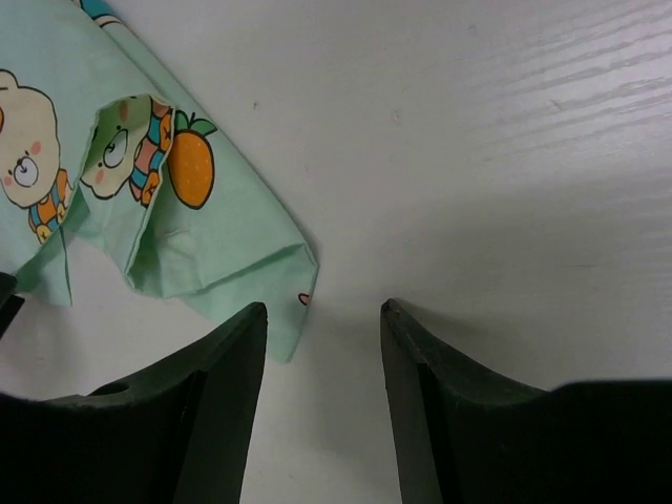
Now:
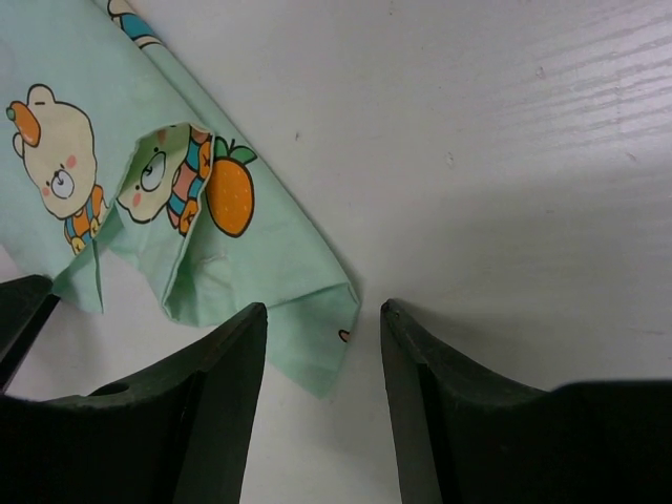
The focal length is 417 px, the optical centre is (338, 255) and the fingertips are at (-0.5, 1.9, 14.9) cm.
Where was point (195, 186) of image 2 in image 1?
[156, 158]
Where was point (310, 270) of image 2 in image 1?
[267, 233]
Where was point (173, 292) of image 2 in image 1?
[136, 263]
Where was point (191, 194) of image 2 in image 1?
[152, 166]
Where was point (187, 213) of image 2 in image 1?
[149, 185]
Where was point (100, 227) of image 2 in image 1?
[66, 211]
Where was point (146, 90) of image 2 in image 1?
[105, 65]
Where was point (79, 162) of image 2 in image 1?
[43, 147]
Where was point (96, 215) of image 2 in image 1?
[61, 200]
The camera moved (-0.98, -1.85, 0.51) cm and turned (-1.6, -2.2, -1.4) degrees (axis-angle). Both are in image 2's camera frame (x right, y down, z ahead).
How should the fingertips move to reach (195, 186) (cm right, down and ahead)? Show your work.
Match in image 1: (156, 158)
Lens distortion: small
Corrected for the turn = (156, 158) rotated by (1.6, 2.2, 1.4) degrees = (176, 143)
Shift in y = 143 - 186 = -43 px
Pixels from centre = 143 - 255 = -112 px
Depth = (focal length · move down - pixels from centre · move ahead) / shift = (417 · (-1.85) - (-112) · 0.51) / (-43) = (-771.45 - (-57.12)) / (-43) = -714.33 / (-43) = 16.6 cm
Right of the camera = (x - centre x) · depth / focal length = (195 - 338) · 16.6 / 417 = -5.7 cm
Down from the camera = (y - centre y) · depth / focal length = (186 - 255) · 16.6 / 417 = -2.7 cm
Offset = (right, down, depth) - fingertips = (-5.7, -2.7, 16.6) - (-0.5, 1.9, 14.9) = (-5.2, -4.6, 1.7) cm
Between the fingers? no
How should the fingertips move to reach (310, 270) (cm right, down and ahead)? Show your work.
Match in image 1: (267, 233)
Lens distortion: small
Corrected for the turn = (267, 233) rotated by (1.6, 2.2, 1.4) degrees = (284, 220)
Shift in y = 220 - 270 = -50 px
Pixels from centre = 220 - 255 = -35 px
Depth = (focal length · move down - pixels from centre · move ahead) / shift = (417 · (-1.85) - (-35) · 0.51) / (-50) = (-771.45 - (-17.85)) / (-50) = -753.6 / (-50) = 15.1 cm
Right of the camera = (x - centre x) · depth / focal length = (310 - 338) · 15.1 / 417 = -1.0 cm
Down from the camera = (y - centre y) · depth / focal length = (270 - 255) · 15.1 / 417 = 0.5 cm
Offset = (right, down, depth) - fingertips = (-1.0, 0.5, 15.1) - (-0.5, 1.9, 14.9) = (-0.5, -1.4, 0.2) cm
Between the fingers? maybe
